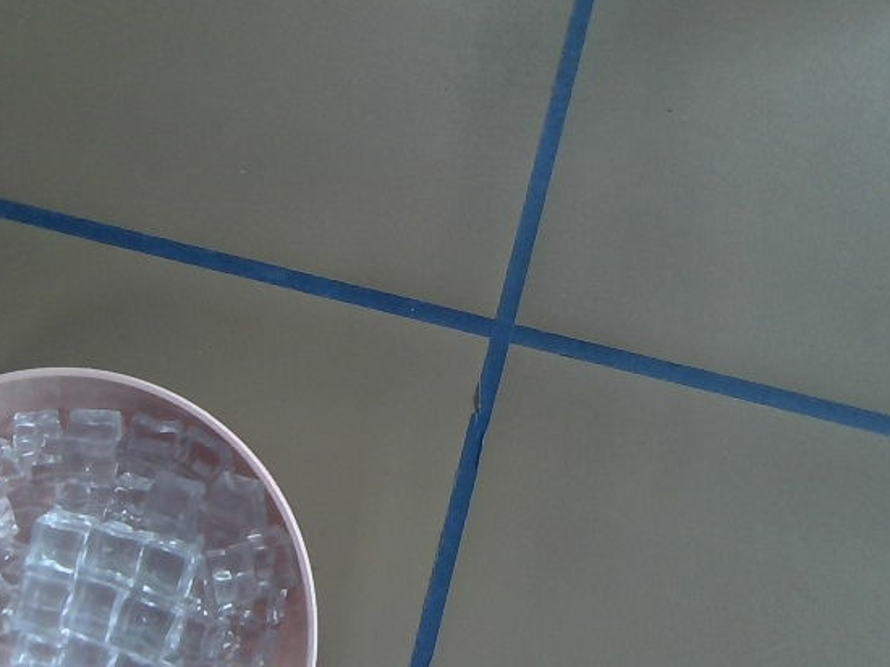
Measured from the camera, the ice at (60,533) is 32.6 cm away.
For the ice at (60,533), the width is 2.3 cm.
